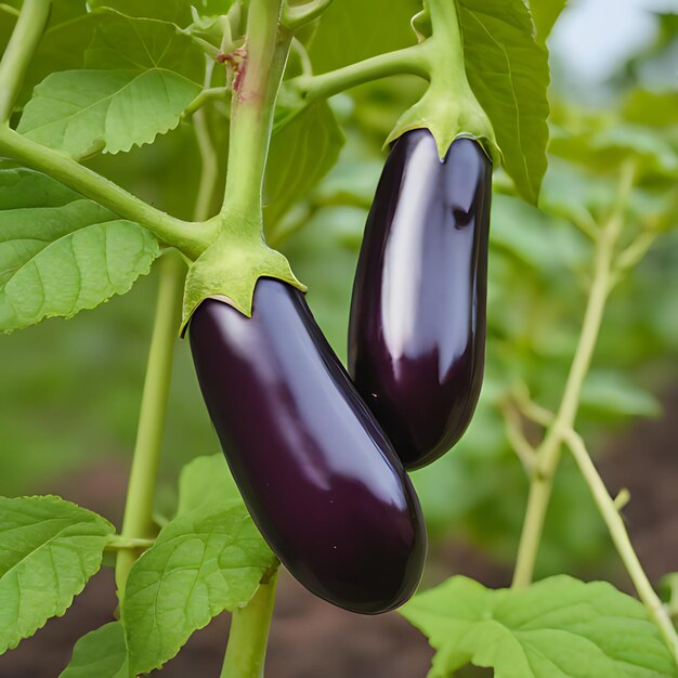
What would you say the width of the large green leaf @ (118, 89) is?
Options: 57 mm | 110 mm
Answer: 57 mm
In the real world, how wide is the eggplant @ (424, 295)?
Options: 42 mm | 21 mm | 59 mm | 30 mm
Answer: 59 mm
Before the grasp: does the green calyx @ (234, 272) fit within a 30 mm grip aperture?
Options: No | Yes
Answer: No
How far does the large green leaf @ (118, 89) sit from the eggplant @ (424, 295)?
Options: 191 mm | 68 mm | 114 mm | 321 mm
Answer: 191 mm
